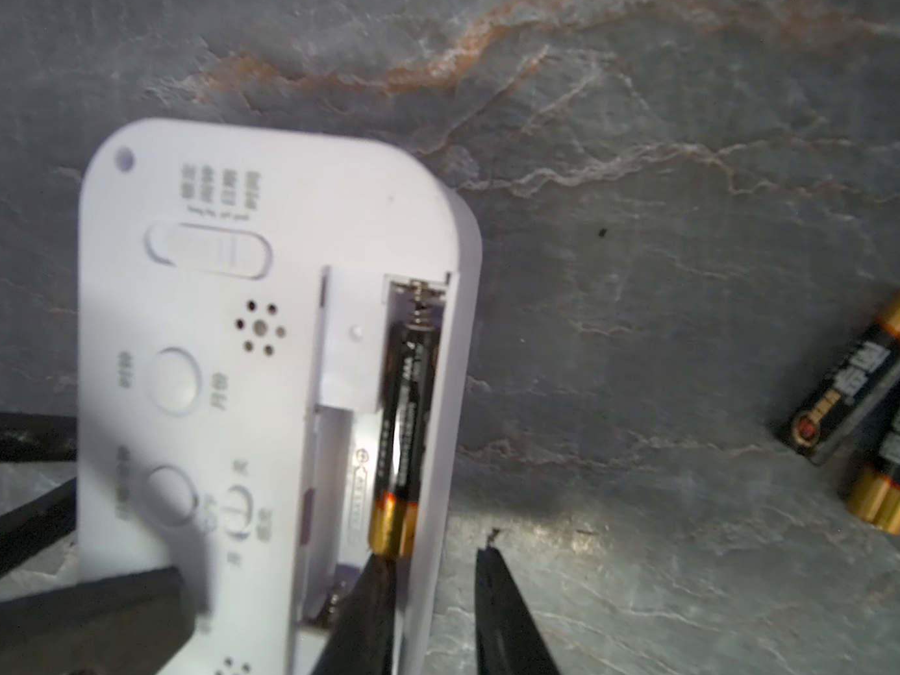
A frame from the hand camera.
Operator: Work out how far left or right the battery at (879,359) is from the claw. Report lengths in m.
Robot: 0.098 meters right, approximately.
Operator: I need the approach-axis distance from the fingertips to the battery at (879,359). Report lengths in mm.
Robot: Something like 22 millimeters.
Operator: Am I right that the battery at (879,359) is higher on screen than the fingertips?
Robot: Yes.
